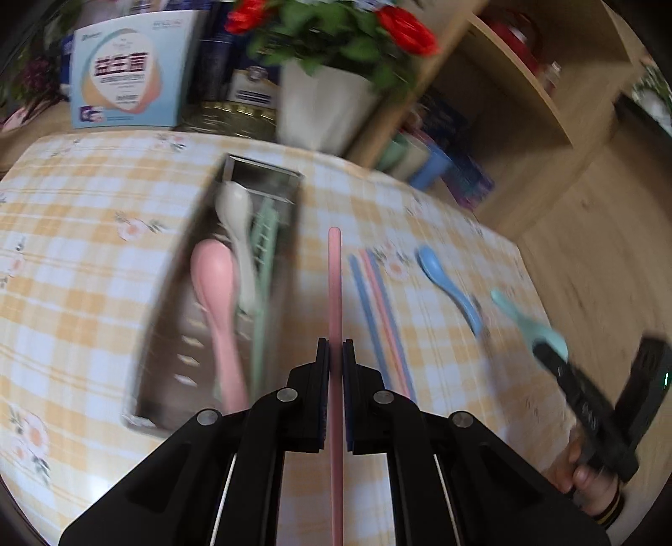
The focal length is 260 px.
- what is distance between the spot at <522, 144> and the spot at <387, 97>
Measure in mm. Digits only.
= 451
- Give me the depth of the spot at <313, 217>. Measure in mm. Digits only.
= 314
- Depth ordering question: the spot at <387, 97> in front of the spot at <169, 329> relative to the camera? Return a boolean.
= false
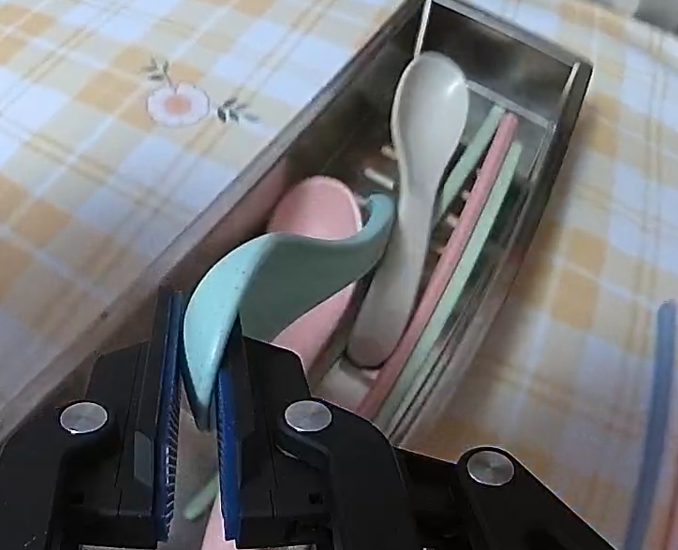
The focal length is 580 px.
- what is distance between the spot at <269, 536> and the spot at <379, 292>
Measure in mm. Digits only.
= 128
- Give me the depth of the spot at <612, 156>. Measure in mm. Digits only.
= 276
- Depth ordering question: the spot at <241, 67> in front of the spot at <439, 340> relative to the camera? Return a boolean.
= false
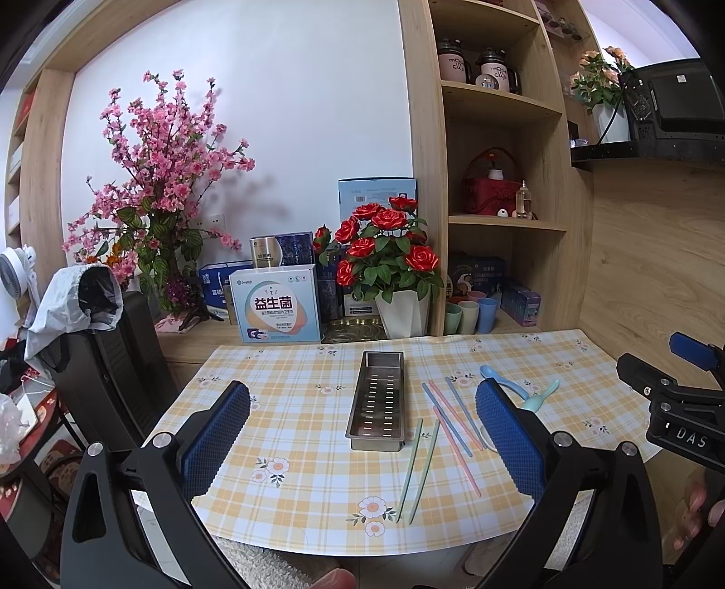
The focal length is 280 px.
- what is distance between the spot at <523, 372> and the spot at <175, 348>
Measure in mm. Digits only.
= 1108
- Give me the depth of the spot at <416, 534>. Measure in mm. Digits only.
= 269
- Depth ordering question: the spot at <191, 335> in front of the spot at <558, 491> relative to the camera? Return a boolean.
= false
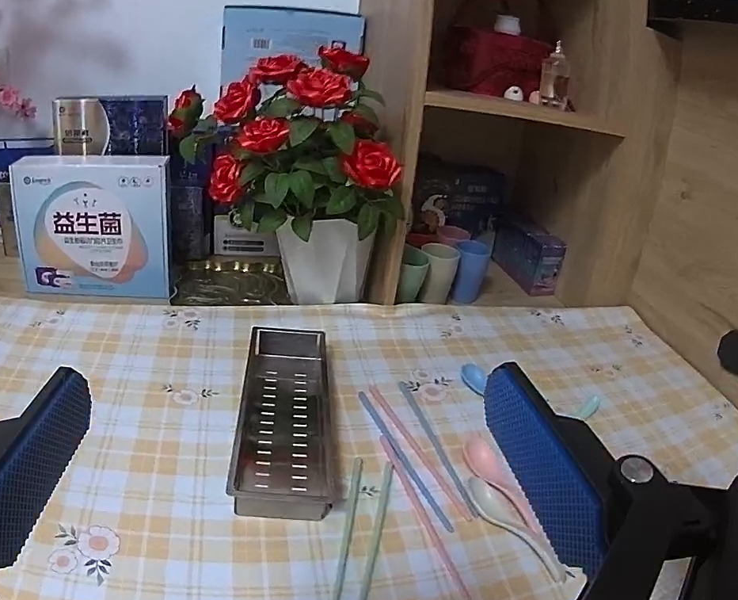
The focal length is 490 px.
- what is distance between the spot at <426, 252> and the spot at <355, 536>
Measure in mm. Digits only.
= 525
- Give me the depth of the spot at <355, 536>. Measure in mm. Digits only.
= 420
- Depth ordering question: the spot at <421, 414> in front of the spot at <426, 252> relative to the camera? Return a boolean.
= true
